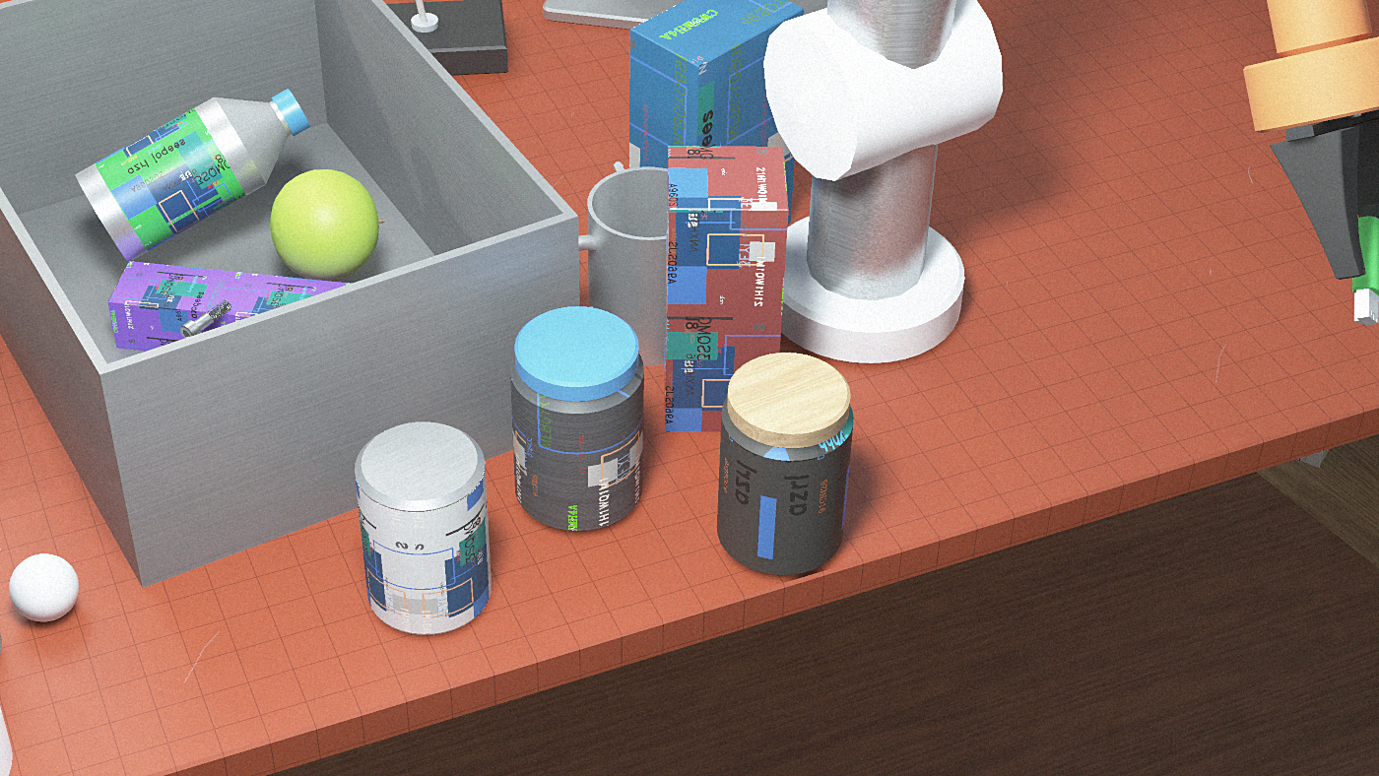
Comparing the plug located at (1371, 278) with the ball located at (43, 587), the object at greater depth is the ball.
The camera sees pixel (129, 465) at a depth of 129 cm.
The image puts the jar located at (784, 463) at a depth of 131 cm.
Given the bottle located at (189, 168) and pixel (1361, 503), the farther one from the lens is pixel (1361, 503).
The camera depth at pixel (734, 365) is 143 cm.
